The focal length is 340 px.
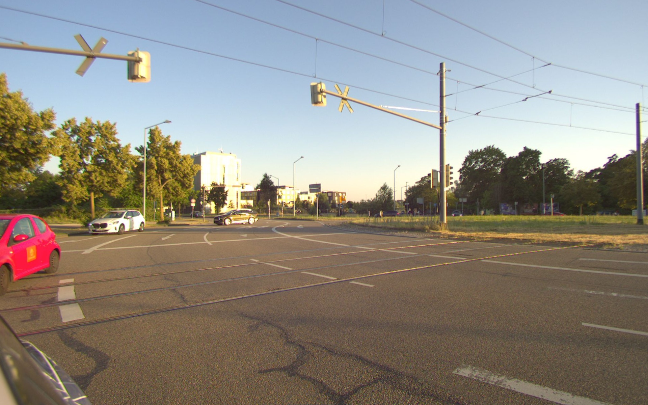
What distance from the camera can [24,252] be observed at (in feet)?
22.3

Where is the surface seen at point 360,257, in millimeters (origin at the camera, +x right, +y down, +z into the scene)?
(1182, 1564, 9648)

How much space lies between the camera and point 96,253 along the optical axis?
39.5ft

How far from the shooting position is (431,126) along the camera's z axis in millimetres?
17274

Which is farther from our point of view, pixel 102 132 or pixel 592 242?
pixel 102 132

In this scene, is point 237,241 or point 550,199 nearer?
point 237,241

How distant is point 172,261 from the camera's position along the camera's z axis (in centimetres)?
977

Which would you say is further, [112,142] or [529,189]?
[529,189]

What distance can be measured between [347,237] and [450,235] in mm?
4904

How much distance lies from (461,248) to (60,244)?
11591 millimetres

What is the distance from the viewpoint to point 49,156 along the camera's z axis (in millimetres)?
18765

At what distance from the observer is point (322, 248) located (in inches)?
468

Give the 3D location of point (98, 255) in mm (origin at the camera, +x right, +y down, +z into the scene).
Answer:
(-7355, 1767, 11245)

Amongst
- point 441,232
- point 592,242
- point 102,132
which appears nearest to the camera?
point 592,242

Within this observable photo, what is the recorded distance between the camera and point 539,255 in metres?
9.33

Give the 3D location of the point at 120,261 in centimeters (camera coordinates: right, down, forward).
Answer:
(-586, 172, 992)

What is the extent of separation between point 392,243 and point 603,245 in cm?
694

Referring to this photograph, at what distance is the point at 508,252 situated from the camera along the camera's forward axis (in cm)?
1000

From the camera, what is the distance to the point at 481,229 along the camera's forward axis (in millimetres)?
18783

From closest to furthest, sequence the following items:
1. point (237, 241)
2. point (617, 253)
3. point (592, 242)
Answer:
point (617, 253), point (592, 242), point (237, 241)

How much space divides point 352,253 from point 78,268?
24.4 ft

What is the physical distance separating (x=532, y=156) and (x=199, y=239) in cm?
7963

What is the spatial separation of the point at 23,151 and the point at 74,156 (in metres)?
8.53
